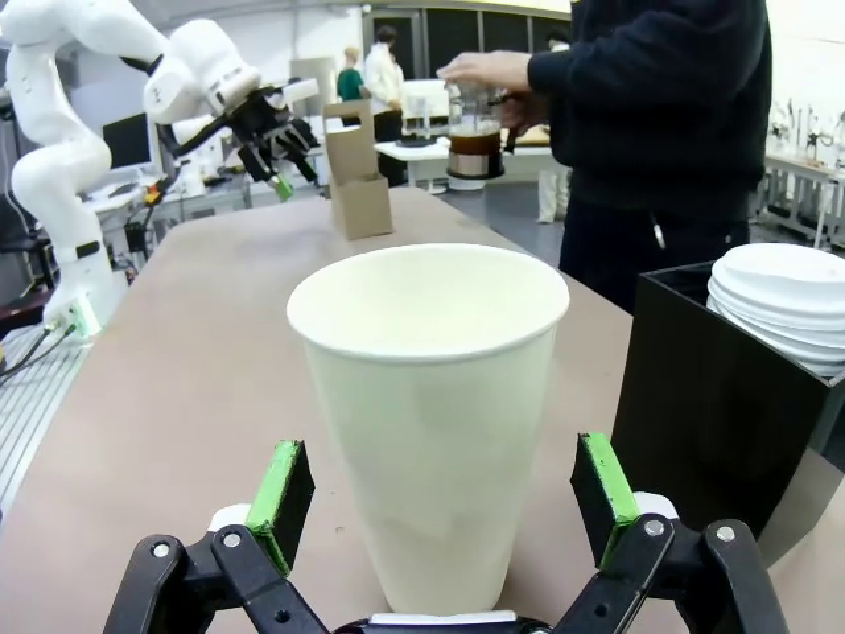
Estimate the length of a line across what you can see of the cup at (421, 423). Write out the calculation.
Real size ≈ 7.3 cm
Edge pixels: (318, 400), (535, 450)
Apparent size = √((535 − 318)² + (450 − 400)²) = 223 px
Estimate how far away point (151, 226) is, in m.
2.33
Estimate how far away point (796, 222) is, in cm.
379.4
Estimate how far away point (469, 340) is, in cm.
19.5
